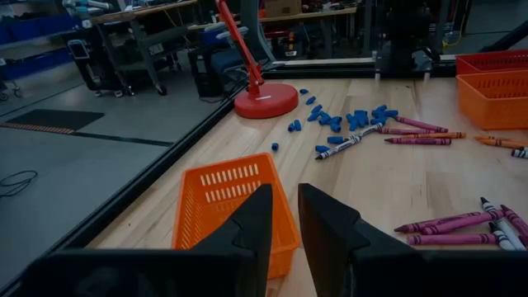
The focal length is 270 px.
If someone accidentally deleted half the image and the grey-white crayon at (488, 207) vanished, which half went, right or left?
right
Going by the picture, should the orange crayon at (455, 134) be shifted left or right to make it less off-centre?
left
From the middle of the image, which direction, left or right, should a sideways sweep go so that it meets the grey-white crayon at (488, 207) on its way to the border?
right
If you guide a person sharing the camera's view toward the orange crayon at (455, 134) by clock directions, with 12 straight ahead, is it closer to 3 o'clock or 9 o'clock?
3 o'clock
